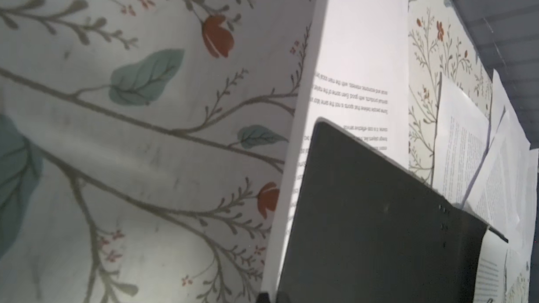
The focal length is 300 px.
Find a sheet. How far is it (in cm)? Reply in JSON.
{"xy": [462, 122], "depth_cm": 33.6}
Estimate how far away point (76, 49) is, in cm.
9.3
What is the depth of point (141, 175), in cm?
10.6
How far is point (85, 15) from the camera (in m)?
0.094
